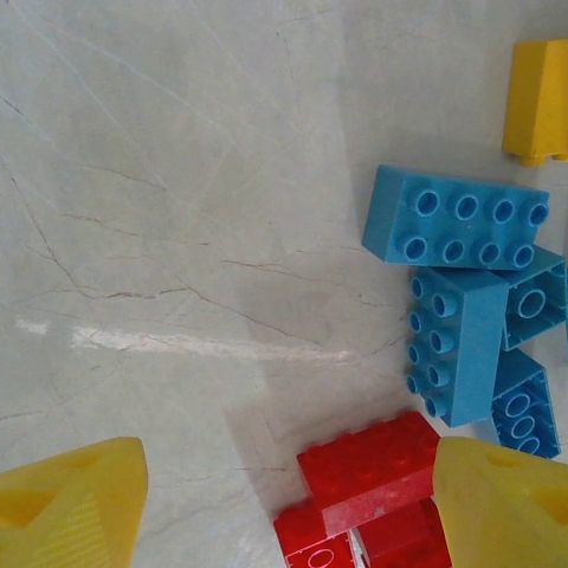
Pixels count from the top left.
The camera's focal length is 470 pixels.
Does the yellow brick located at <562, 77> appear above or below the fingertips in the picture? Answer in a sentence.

The yellow brick located at <562, 77> appears above the fingertips in the picture.

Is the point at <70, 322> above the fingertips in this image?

Yes.

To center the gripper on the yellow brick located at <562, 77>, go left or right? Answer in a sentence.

Horizontally, the yellow brick located at <562, 77> is offset from the gripper to the right.

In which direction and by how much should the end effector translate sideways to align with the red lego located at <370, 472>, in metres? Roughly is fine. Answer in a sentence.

To line the gripper up with the red lego located at <370, 472>, it needs to move 0.03 m right.

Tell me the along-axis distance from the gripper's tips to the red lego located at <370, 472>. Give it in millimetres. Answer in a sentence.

The gripper's remaining advance to be level with the red lego located at <370, 472> is 71 mm.

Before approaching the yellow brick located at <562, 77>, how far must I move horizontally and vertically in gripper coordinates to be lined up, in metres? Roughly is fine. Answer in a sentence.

To line the gripper up with the yellow brick located at <562, 77> in its own frame, it should move 0.09 m right and 0.07 m up.

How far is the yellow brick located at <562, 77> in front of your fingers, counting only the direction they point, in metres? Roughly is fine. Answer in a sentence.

Along the gripper's pointing direction, the yellow brick located at <562, 77> lies ahead of the fingertips by 0.11 m.

